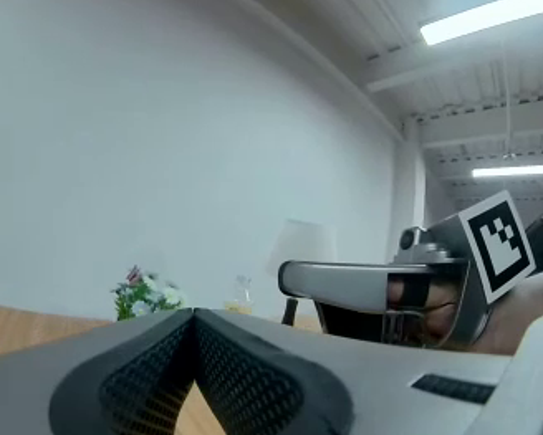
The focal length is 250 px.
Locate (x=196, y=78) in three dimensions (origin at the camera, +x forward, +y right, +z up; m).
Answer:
(1.046, -0.340, 0.676)

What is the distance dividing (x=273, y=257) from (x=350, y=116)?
174.4 cm

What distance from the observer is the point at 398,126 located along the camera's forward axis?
2613mm

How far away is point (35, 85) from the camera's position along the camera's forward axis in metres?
0.594

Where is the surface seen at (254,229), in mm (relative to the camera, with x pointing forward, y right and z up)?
(1390, -93, -65)

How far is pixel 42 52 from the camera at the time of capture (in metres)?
0.579

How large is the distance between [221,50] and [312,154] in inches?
34.74

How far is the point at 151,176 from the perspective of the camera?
3.192ft

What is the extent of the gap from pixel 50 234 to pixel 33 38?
84.8cm

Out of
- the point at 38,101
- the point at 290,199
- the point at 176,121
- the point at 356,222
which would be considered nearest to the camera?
the point at 38,101

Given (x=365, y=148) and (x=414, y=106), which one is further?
(x=414, y=106)

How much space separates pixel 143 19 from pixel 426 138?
3109 mm

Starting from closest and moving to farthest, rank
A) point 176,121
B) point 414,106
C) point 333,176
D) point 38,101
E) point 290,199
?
point 38,101 → point 176,121 → point 290,199 → point 333,176 → point 414,106

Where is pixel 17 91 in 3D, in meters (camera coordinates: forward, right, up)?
(0.550, -0.955, 0.466)

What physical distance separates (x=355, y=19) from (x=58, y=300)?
2454mm

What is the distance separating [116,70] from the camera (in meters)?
0.799

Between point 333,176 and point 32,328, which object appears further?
point 333,176

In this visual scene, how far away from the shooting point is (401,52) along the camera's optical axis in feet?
5.749

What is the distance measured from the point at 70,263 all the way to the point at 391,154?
291.8cm

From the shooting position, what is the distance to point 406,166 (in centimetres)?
275.7

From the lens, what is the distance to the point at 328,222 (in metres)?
1.865

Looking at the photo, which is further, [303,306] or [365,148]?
[365,148]

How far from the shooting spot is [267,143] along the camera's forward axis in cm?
138.8
